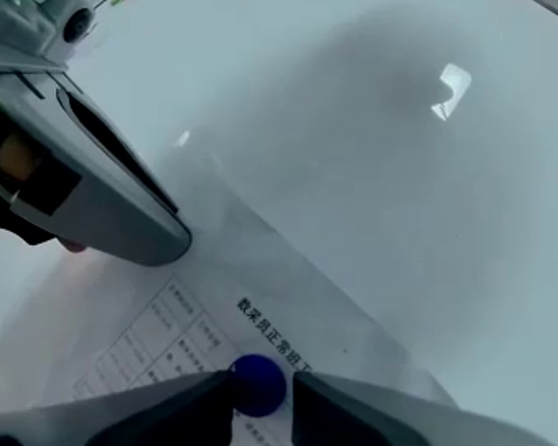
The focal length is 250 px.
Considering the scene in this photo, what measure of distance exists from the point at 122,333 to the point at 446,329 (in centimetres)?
17.7

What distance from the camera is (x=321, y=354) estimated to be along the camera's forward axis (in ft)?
0.34

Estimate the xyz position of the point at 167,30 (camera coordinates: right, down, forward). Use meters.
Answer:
(-0.122, -0.228, 0.238)

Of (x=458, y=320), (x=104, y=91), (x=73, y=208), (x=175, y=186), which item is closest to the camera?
(x=73, y=208)

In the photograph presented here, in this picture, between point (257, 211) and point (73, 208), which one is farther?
point (257, 211)

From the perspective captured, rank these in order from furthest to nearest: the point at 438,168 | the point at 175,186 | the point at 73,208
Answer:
the point at 175,186 > the point at 438,168 > the point at 73,208

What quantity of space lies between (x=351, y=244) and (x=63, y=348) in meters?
0.21

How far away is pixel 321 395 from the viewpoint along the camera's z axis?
77 mm

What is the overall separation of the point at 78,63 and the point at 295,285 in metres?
0.44

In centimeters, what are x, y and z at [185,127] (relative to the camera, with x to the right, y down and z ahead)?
(-6.6, -7.1, 16.9)

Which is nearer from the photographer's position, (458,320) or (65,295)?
(458,320)

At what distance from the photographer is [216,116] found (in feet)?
0.55

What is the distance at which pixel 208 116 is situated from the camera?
16.9 cm

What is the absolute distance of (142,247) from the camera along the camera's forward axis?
0.11 metres

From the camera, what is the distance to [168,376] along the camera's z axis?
11.1 cm

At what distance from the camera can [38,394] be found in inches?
4.57

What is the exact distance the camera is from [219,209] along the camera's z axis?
0.14 meters

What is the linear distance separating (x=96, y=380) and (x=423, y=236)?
0.694 ft

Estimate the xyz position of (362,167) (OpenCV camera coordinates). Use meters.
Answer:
(0.045, -0.031, 0.133)

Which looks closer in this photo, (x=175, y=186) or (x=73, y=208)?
(x=73, y=208)

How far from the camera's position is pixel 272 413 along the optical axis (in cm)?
9.8

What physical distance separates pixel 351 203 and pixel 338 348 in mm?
71

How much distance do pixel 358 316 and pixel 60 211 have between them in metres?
0.13
